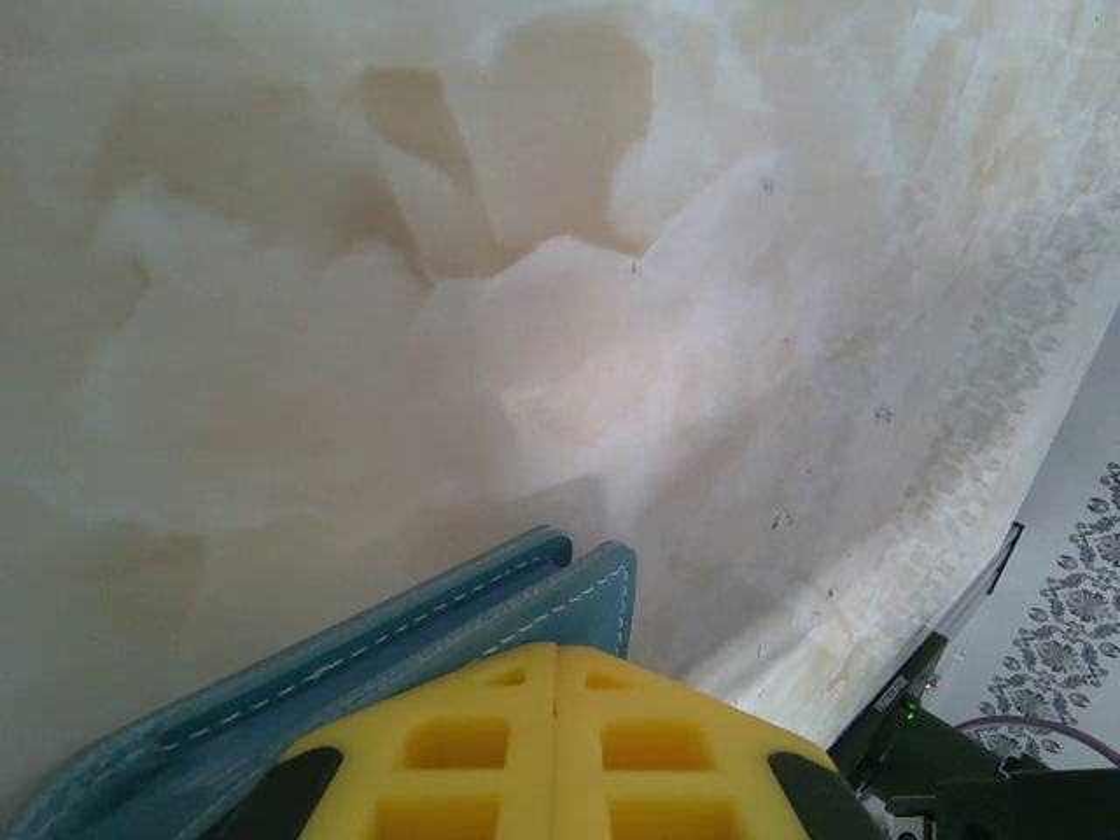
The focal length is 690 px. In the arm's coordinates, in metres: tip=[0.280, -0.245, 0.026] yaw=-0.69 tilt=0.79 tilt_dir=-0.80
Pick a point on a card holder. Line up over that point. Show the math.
Card holder: pixel (350, 674)
Where the gripper would land: (485, 620)
Offset right in the picture ≈ -0.023 m
Offset up in the picture ≈ 0.012 m (measured parallel to the ground, though from here the point appears below the landing spot)
Picture right, in the arm's axes = (cos(yaw), sin(yaw)) = (cos(-0.69), sin(-0.69)) = (0.771, -0.637)
Picture up, in the arm's axes = (-sin(yaw), cos(yaw)) = (0.637, 0.771)
Move = offset right × picture right + offset up × picture up = -0.023 × (0.771, -0.637) + 0.012 × (0.637, 0.771) = (-0.010, 0.024) m
New position = tip + move = (0.280, -0.245) + (-0.010, 0.024) = (0.270, -0.221) m
Distance to move = √((-0.010)² + 0.024²) = 0.026 m
Lined up before the move (within 0.02 m)? 0.026 ≥ 0.02, so no
